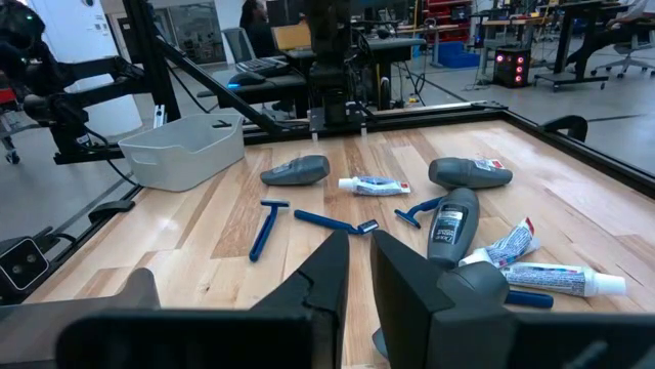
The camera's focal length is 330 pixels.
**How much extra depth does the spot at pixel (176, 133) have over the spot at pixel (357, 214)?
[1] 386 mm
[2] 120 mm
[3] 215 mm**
3

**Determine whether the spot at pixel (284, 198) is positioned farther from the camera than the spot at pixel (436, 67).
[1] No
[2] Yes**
1

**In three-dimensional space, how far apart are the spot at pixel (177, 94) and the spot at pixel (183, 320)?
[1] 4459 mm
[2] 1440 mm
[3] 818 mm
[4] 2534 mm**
3

